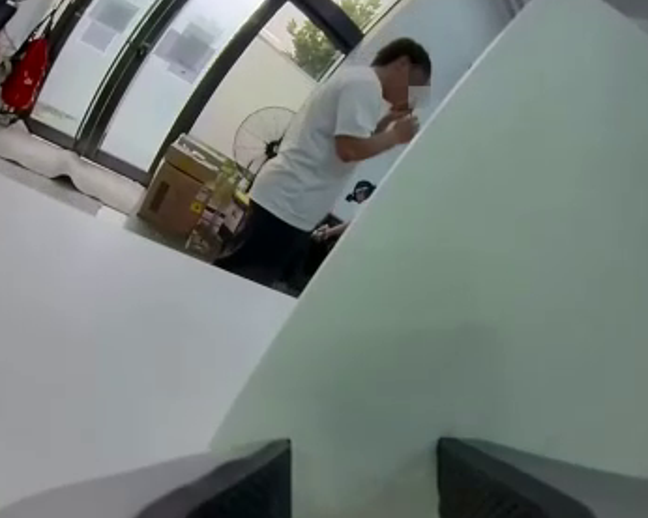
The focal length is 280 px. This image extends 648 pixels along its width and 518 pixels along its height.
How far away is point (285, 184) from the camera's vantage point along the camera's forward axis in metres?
1.06

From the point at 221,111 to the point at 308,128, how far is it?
2.22 m

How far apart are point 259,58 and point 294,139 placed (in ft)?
7.64

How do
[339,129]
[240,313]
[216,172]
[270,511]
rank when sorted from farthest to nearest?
[216,172] → [339,129] → [240,313] → [270,511]

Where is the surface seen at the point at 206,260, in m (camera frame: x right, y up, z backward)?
(-0.938, -0.001, -2.233)

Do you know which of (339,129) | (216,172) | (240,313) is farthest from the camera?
(216,172)

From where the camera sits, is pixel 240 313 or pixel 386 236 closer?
pixel 386 236

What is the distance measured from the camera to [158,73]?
2.33 m

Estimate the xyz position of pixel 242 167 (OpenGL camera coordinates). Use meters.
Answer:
(-0.814, 0.919, -2.798)

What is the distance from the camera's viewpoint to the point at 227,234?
7.965 feet

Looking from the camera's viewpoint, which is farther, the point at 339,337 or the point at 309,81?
the point at 309,81

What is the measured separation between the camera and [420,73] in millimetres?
1062

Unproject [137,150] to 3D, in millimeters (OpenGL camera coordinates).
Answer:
(-1837, 1101, -2552)

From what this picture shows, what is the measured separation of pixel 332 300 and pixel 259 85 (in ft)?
10.82

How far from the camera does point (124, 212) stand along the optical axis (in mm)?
2016

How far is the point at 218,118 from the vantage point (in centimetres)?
275.6

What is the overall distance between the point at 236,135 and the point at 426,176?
2.77 meters

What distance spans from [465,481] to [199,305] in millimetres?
255

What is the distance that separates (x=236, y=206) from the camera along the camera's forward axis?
2448 mm

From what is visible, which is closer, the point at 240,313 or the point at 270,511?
the point at 270,511

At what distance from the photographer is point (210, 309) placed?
10.43 inches

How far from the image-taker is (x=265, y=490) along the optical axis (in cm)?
11.5

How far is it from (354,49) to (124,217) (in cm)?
281.3
